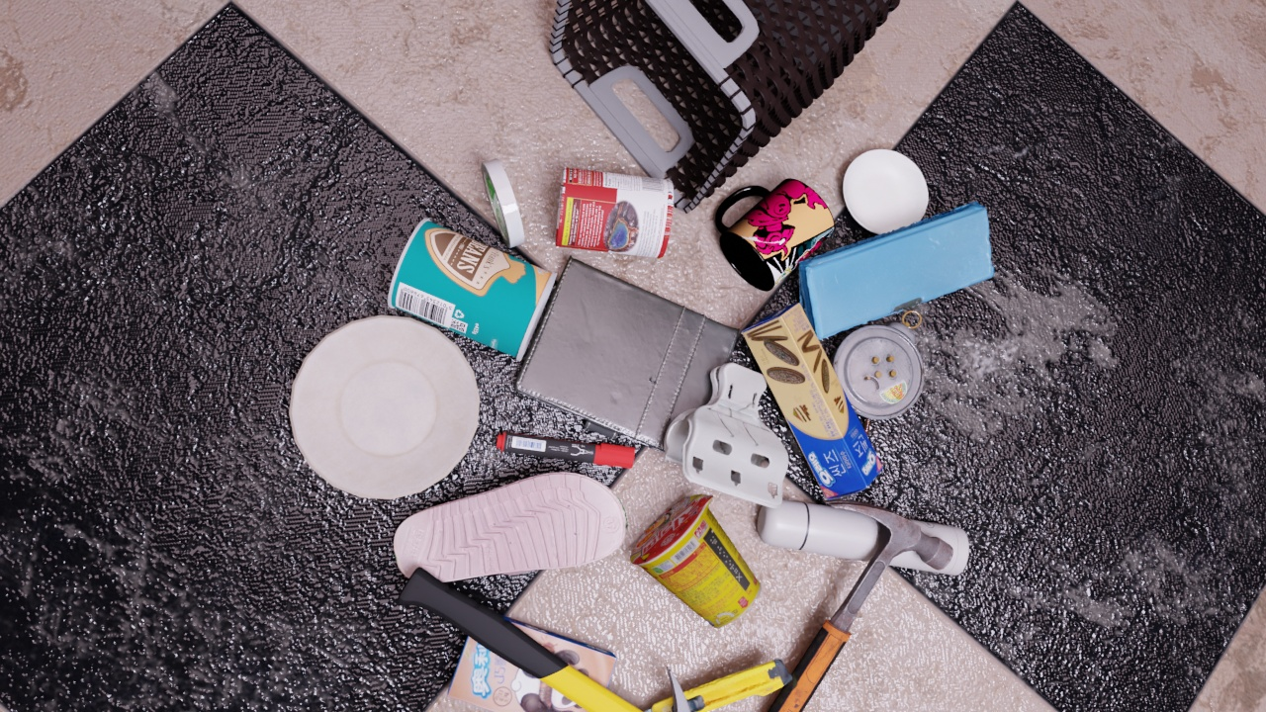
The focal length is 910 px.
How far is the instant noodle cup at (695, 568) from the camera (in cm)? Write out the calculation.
Opposite edges: (657, 518), (756, 595)
Actual size ≈ 12.9 cm
Size in the image = √((756 − 657)² + (595 − 518)²) = 125 px
Depth = focal length × actual size ÷ size in the image = 910 × 12.9 ÷ 125 = 93.9 cm
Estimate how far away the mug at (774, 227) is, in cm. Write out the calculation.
Opposite edges: (729, 263), (809, 186)
Actual size ≈ 12.4 cm
Size in the image = √((809 − 729)² + (263 − 186)²) = 111 px
Depth = focal length × actual size ÷ size in the image = 910 × 12.4 ÷ 111 = 101.7 cm
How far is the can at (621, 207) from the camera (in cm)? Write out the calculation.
Opposite edges: (559, 206), (671, 220)
Actual size ≈ 12.2 cm
Size in the image = √((671 − 559)² + (220 − 206)²) = 113 px
Depth = focal length × actual size ÷ size in the image = 910 × 12.2 ÷ 113 = 98.2 cm
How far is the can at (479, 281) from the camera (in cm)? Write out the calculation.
Opposite edges: (400, 257), (539, 317)
Actual size ≈ 15.7 cm
Size in the image = √((539 − 400)² + (317 − 257)²) = 151 px
Depth = focal length × actual size ÷ size in the image = 910 × 15.7 ÷ 151 = 94.6 cm
